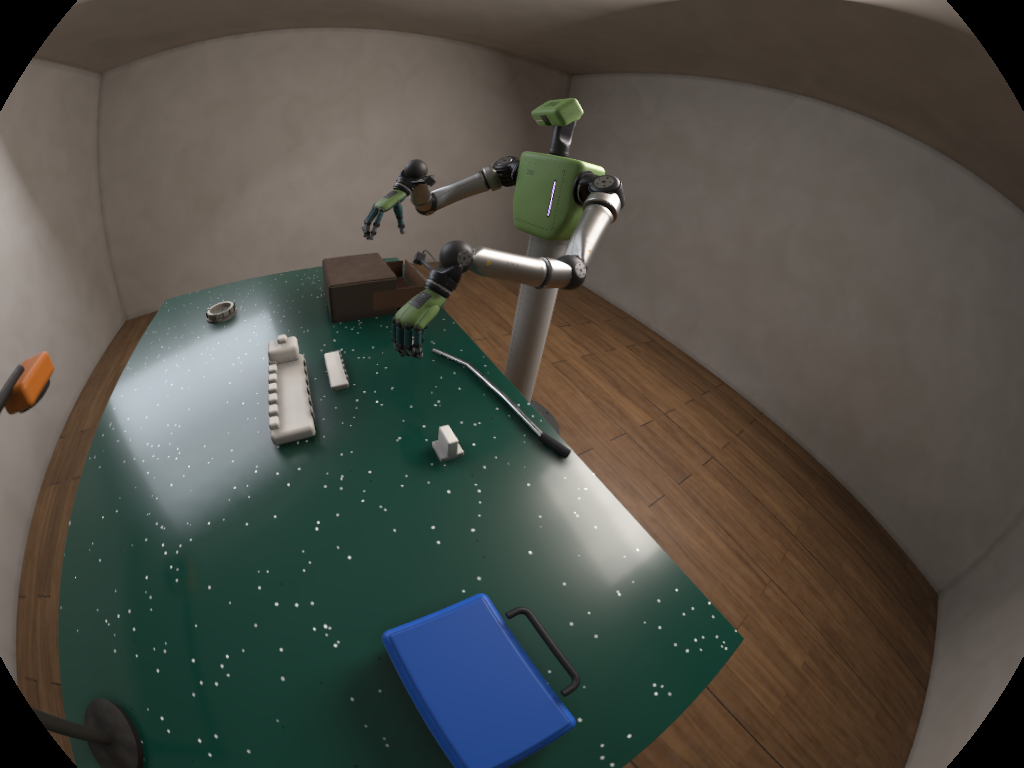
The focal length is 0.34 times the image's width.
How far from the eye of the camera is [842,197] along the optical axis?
4.669ft

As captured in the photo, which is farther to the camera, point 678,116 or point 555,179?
point 678,116

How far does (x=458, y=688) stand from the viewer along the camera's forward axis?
0.905 ft

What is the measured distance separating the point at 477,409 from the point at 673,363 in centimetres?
249.2

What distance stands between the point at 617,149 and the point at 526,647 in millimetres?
4013

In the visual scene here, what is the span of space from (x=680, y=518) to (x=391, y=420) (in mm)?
1473

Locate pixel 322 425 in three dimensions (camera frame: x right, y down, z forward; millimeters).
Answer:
(-411, 90, 678)

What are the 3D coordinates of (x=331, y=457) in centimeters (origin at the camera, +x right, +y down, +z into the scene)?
(-35.7, 14.5, 61.8)

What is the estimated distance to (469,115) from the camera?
293.6 cm

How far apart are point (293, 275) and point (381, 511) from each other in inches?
49.91

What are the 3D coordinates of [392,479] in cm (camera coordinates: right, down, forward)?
(-22.3, 17.8, 61.0)

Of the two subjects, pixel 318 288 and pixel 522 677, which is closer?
pixel 522 677

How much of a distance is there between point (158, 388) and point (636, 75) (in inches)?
169.97

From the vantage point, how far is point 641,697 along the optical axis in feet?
1.122

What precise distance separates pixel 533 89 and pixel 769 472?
4415 millimetres

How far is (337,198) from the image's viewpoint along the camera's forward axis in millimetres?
2817

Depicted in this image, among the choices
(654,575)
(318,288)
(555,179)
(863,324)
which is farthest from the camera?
(863,324)

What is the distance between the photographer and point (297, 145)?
226.6 centimetres

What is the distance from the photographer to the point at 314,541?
47.3 cm

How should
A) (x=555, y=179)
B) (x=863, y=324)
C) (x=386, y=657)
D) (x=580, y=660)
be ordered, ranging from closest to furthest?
1. (x=386, y=657)
2. (x=580, y=660)
3. (x=555, y=179)
4. (x=863, y=324)

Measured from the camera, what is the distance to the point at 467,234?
12.672 ft

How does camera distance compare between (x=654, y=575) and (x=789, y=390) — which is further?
(x=789, y=390)

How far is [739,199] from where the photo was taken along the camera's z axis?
2158mm
